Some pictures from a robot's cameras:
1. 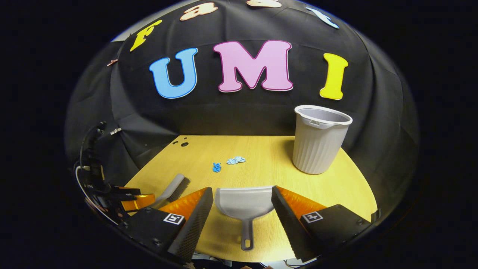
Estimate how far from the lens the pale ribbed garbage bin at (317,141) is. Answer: Around 31.9 centimeters.
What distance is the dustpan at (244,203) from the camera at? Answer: Around 30.6 centimeters.
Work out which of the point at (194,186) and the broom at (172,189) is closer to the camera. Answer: The broom at (172,189).
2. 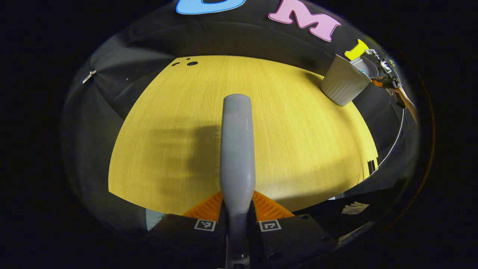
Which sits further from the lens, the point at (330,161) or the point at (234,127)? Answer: The point at (330,161).
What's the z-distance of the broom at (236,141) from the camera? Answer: Around 11.3 centimeters.
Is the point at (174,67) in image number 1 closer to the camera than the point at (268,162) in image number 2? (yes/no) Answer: No.
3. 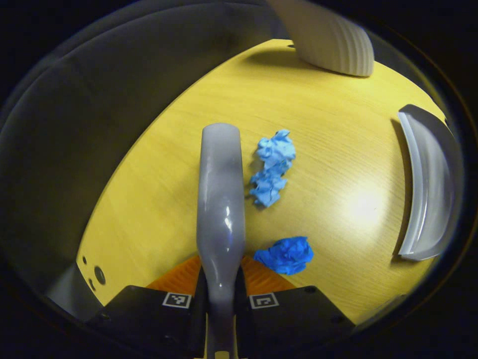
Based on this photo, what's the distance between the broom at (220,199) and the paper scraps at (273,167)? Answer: Around 6.1 centimeters.
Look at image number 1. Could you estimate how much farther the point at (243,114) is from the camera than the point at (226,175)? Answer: Around 18.5 centimeters.
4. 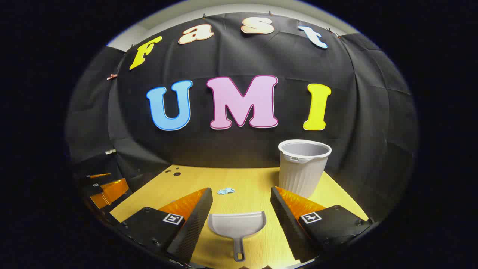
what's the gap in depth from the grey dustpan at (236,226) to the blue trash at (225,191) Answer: Around 19.6 centimeters.
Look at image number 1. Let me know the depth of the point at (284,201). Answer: Around 9.9 centimeters.
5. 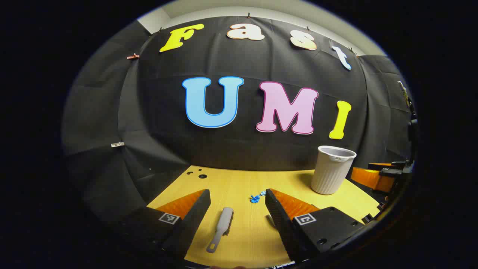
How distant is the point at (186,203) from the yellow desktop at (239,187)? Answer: Around 52.7 centimeters.
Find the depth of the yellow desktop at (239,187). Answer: Around 58.1 centimeters.
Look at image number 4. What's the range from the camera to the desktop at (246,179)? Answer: Around 61.0 centimeters.
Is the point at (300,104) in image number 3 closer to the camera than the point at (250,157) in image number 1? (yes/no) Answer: Yes.
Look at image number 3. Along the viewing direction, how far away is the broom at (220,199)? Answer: Around 10.7 centimeters.
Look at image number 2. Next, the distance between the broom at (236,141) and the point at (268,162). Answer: Around 15.4 centimeters.
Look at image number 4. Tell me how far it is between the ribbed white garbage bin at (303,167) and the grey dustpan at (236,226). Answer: Around 31.8 centimeters.
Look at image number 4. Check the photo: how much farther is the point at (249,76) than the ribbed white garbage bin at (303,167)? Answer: Around 15.9 centimeters.
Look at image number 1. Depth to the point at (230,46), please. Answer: Around 38.1 centimeters.
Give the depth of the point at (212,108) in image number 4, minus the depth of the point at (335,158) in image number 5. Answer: 19.6 centimeters.
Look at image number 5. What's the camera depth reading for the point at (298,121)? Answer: Around 61.0 centimeters.
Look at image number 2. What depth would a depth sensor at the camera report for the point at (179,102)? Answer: Around 30.3 centimeters.
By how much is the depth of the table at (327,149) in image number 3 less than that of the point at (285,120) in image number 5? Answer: 46.9 centimeters.
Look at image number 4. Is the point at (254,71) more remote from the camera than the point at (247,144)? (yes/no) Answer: No.
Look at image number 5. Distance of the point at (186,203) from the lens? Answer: Around 10.5 centimeters.
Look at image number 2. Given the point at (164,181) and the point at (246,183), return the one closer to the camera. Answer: The point at (246,183).
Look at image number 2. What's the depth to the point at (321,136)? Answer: Around 29.5 centimeters.
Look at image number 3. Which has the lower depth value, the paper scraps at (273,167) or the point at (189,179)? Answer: The paper scraps at (273,167).
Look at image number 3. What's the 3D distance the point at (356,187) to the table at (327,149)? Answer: Around 5.3 centimeters.
